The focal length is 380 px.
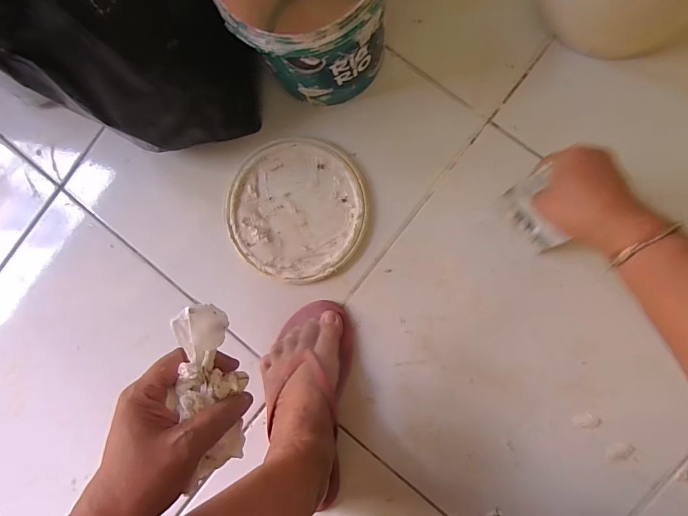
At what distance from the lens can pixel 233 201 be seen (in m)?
0.474

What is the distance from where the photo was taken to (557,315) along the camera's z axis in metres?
0.441

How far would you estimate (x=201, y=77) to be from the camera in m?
0.393

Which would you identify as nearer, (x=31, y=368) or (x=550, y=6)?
(x=550, y=6)

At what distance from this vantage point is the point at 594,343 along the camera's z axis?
0.434 m

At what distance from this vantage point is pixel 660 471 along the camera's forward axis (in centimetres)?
42.2

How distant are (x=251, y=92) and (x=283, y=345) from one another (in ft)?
1.000

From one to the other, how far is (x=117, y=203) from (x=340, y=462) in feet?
1.444

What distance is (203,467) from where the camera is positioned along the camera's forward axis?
270 millimetres

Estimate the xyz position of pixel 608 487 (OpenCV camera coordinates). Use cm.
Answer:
(29.4, 25.6, 42.9)

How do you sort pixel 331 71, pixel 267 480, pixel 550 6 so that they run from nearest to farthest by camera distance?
1. pixel 267 480
2. pixel 331 71
3. pixel 550 6

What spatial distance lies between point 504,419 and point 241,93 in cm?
49.0

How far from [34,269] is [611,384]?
72.1 centimetres

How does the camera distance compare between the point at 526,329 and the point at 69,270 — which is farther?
the point at 69,270

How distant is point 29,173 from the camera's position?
516 millimetres

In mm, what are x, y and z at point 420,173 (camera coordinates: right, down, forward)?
(93, -103, 469)

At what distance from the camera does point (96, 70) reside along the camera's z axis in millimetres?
343

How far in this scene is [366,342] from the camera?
0.466 m

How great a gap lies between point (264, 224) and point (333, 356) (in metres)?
0.181

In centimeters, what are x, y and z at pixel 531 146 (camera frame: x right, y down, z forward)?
(21.6, -12.8, 44.3)

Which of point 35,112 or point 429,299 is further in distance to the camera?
point 35,112

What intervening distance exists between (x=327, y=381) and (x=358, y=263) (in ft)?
0.469

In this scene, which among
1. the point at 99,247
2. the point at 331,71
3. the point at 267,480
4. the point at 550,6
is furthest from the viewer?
the point at 99,247
